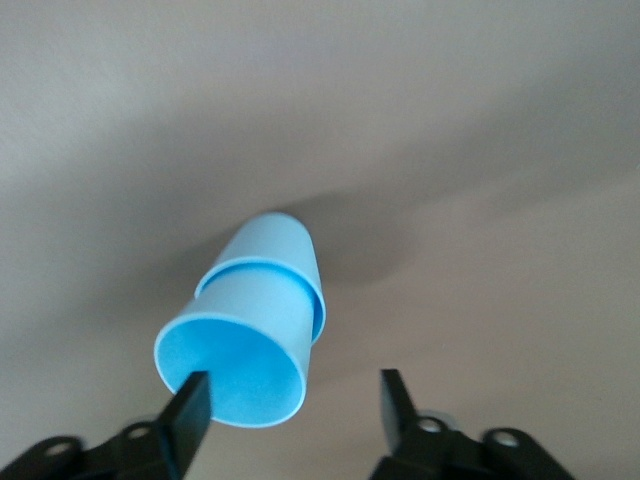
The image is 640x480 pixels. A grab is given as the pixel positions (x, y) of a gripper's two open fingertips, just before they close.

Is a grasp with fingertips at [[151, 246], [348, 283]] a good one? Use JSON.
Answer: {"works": false, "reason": "slips"}

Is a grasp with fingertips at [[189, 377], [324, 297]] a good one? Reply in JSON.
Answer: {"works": true}

